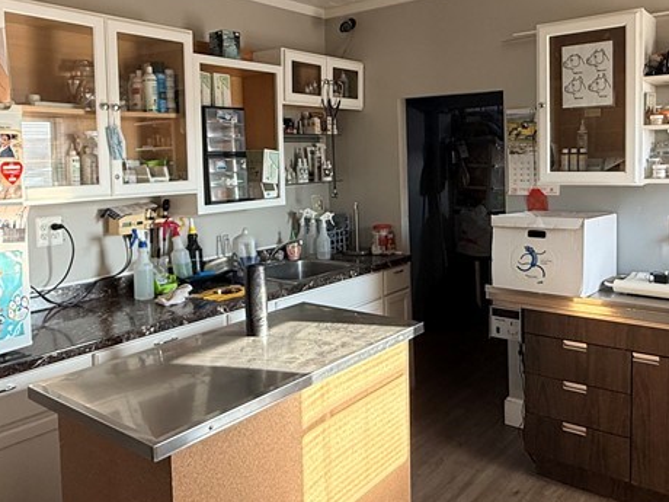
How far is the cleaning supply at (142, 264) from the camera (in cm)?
286.8
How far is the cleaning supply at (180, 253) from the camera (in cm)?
293.9
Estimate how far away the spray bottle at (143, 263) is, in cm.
286.8
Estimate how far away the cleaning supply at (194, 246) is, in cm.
308.4
